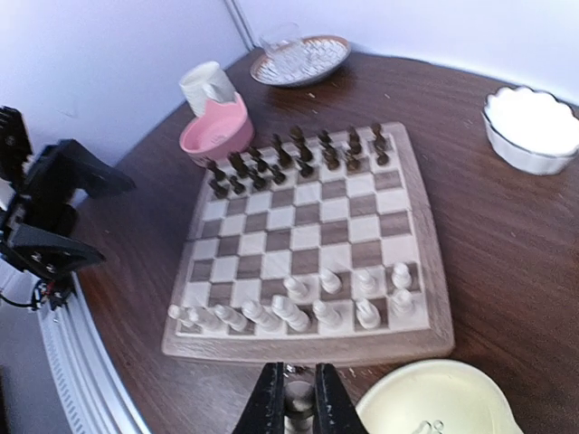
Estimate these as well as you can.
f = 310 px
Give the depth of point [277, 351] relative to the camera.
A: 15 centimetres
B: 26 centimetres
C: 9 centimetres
B
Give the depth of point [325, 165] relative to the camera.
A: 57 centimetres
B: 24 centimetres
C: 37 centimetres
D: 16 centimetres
C
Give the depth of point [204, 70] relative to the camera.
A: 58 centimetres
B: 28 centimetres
A
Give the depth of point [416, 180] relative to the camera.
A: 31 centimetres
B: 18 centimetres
A
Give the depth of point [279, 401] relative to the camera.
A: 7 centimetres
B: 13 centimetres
A
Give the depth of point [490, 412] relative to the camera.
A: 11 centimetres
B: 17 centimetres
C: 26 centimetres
B
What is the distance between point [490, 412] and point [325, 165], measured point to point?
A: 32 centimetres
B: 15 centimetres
A
